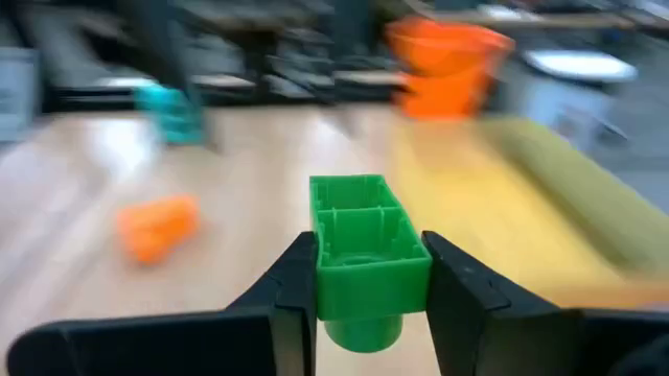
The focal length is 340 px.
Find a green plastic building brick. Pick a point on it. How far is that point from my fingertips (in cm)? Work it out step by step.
Where the fingertips would meet: at (369, 246), depth ≈ 10.9 cm
Green plastic building brick: at (366, 251), depth ≈ 11.1 cm
Ahead = object depth - fingertip depth = 11.1 - 10.9 = 0.2 cm
Right of the fingertips ≈ -0.1 cm
Down from the fingertips ≈ 0.2 cm
Straight-line distance = √(ahead² + right² + down²) = √(0.2² + (-0.1)² + 0.2²) = 0.3 cm
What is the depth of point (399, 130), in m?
0.409
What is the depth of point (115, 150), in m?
0.499
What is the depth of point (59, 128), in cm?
55.7
